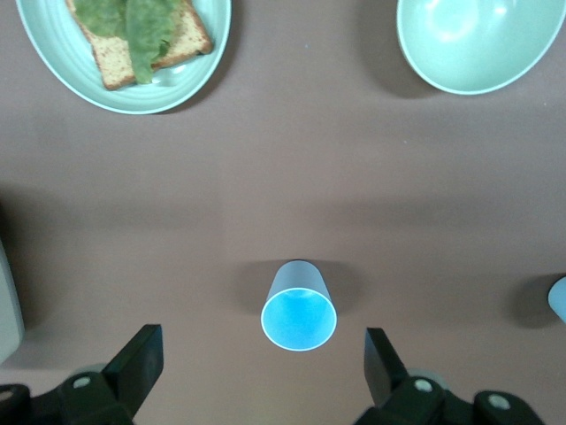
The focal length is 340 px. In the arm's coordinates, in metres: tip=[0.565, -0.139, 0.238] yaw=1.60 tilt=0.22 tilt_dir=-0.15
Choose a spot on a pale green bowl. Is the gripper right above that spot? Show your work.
Pale green bowl: at (466, 46)
Going straight down, the gripper lands at: (284, 207)
Gap right in the image ~ 0.180 m
Gap up in the image ~ 0.164 m
Image right, in the arm's axes = (cos(yaw), sin(yaw)) = (cos(1.60), sin(1.60)) = (-0.029, 1.000)
Image up, in the arm's axes = (-sin(yaw), cos(yaw)) = (-1.000, -0.029)
Move = gap right * image right + gap up * image up = 0.180 * (-0.029, 1.000) + 0.164 * (-1.000, -0.029) = (-0.169, 0.175) m
Target = tip + move = (0.565, -0.139) + (-0.169, 0.175) = (0.396, 0.036) m
Length of the move = sqrt((-0.169)**2 + 0.175**2) = 0.243 m
Lined up (within 0.02 m)? 0.243 >= 0.02, so no
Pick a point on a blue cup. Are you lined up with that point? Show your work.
Blue cup: at (299, 318)
Going straight down, the gripper lands at: (284, 207)
Gap right in the image ~ 0.016 m
Gap up in the image ~ -0.126 m
Image right, in the arm's axes = (cos(yaw), sin(yaw)) = (cos(1.60), sin(1.60)) = (-0.029, 1.000)
Image up, in the arm's axes = (-sin(yaw), cos(yaw)) = (-1.000, -0.029)
Move = gap right * image right + gap up * image up = 0.016 * (-0.029, 1.000) + (-0.126) * (-1.000, -0.029) = (0.126, 0.020) m
Target = tip + move = (0.565, -0.139) + (0.126, 0.020) = (0.691, -0.119) m
Length of the move = sqrt(0.126**2 + 0.020**2) = 0.128 m
Lined up (within 0.02 m)? 0.128 >= 0.02, so no
